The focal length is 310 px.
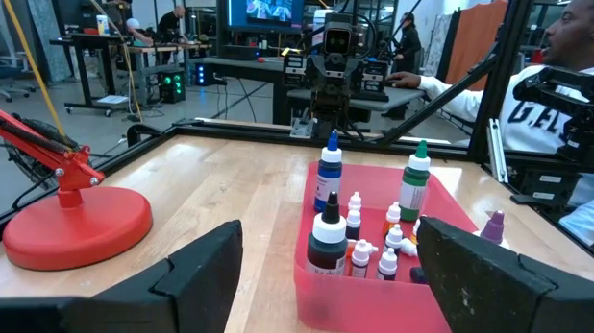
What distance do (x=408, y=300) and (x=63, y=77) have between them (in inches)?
178.82

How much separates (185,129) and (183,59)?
3.429m

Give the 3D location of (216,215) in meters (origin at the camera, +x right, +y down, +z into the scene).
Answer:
(-0.113, 0.069, 0.437)

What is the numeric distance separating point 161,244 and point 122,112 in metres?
3.380

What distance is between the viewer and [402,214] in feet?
1.480

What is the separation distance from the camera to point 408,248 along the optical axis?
14.80 inches

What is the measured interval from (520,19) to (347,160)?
17.03 inches

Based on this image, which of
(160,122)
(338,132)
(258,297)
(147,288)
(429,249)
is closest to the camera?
(147,288)

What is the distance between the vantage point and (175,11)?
331.9 centimetres

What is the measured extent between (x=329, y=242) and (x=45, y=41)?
14.544ft

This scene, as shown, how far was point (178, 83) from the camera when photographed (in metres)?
3.492

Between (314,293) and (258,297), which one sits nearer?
(314,293)

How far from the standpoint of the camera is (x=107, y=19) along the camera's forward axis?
3096mm

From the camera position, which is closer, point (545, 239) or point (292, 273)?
point (292, 273)

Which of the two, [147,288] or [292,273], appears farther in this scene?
[292,273]

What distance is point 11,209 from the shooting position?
38.2 centimetres

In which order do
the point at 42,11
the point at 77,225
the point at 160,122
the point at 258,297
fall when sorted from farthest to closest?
the point at 42,11
the point at 160,122
the point at 77,225
the point at 258,297

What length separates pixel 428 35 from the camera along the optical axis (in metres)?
3.570

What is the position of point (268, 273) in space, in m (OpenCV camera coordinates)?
(-0.031, 0.116, 0.334)

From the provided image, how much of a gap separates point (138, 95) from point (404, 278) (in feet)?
11.939

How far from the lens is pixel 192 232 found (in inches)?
15.52

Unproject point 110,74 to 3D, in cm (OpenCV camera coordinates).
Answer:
(-200.4, -98.9, 333.5)

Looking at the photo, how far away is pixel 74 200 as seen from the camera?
0.373m
